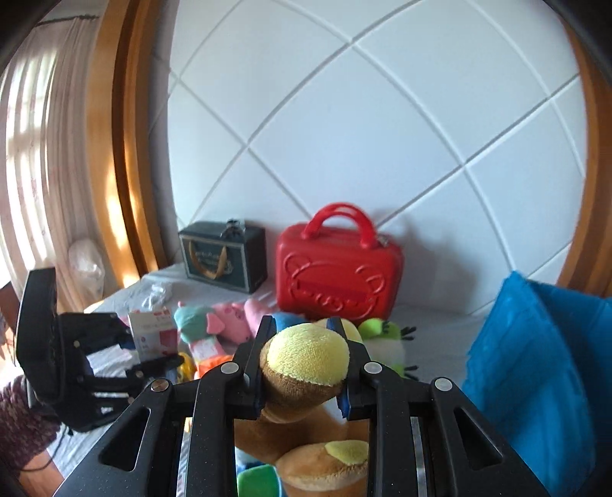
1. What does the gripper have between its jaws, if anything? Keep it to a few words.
A yellow and brown plush toy
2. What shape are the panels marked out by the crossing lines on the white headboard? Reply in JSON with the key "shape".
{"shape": "diamond"}
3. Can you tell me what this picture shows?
A black gripper reaches toward a pile of colourful plush toys on a grey-covered bed, with a red case, a dark box and a blue bag nearby and a white padded headboard behind.
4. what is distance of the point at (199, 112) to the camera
24.8 inches
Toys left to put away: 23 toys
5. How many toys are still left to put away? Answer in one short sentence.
There are 23 toys left to put away.
